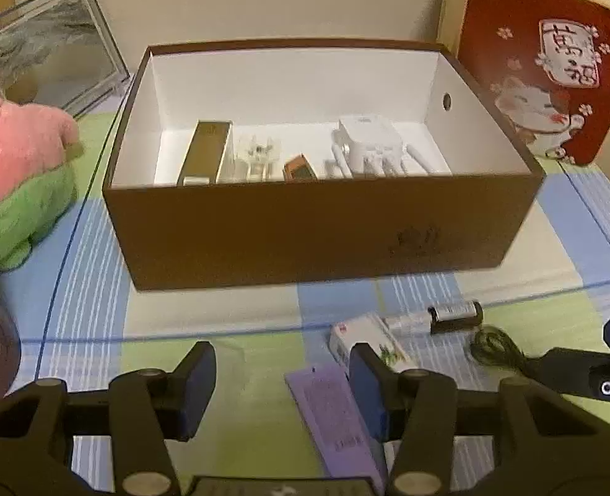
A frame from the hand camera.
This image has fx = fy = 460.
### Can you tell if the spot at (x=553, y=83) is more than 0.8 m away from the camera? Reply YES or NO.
NO

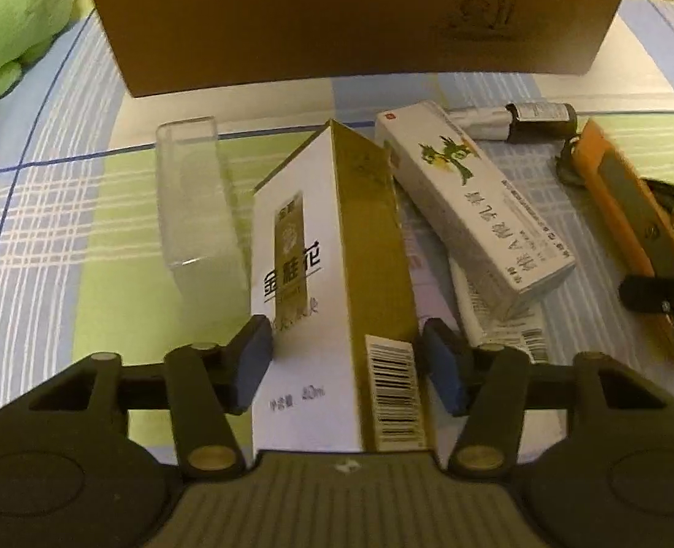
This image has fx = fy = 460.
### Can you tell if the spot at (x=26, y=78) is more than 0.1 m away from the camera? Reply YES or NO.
YES

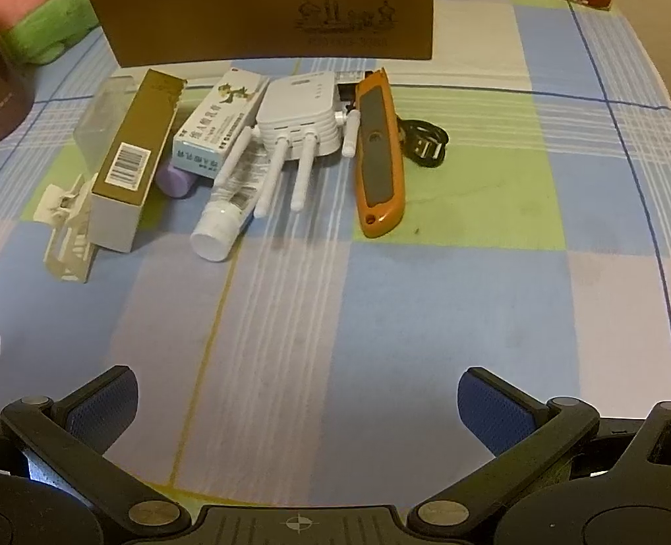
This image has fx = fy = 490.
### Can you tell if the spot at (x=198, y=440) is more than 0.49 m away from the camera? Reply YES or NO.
NO

